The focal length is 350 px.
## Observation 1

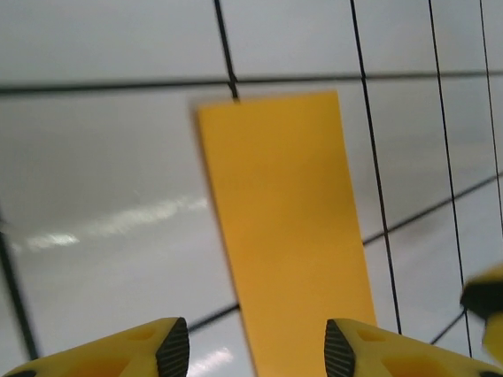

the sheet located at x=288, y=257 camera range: 7.0 in
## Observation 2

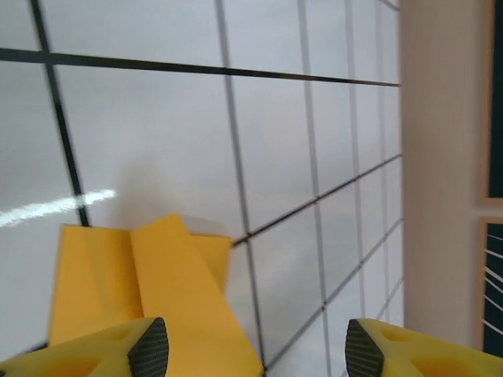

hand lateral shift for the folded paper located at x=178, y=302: 1.4 in to the left
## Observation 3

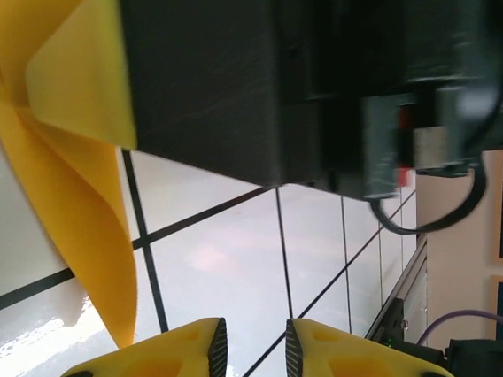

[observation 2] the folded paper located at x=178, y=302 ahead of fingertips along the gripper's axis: 2.1 in
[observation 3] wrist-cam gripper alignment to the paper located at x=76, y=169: 2.3 in to the left, 1.3 in up
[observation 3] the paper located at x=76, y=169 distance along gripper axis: 1.5 in
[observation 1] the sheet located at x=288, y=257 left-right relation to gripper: right
